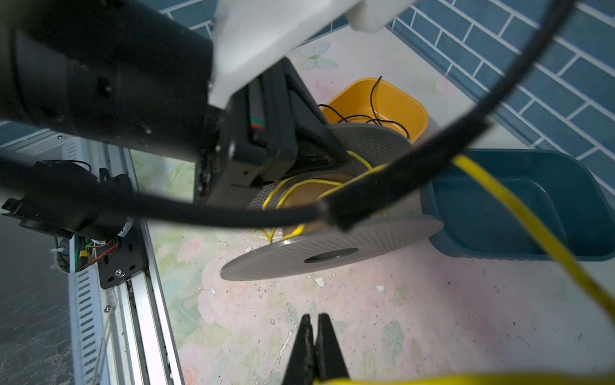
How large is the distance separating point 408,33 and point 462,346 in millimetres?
691

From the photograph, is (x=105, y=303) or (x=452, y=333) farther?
(x=105, y=303)

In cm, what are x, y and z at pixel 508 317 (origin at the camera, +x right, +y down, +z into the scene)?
(28.7, 15.8, 31.6)

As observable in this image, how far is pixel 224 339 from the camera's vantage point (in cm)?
32.0

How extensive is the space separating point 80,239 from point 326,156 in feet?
1.620

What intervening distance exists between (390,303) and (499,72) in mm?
493

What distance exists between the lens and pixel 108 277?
1.160 feet

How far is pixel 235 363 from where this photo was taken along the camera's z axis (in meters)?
0.308

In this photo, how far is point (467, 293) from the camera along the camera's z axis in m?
0.331

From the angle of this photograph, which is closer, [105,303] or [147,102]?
[147,102]

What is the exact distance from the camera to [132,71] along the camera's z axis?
76 mm

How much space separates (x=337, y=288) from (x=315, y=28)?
0.326 meters

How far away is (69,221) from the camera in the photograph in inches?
11.16

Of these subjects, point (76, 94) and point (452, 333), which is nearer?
point (76, 94)

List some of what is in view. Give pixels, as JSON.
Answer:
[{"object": "thin yellow cable", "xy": [519, 213]}]

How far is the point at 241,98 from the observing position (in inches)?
3.48

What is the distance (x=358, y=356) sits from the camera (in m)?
0.304

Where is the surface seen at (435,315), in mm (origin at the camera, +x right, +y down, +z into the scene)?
(182, 158, 321)
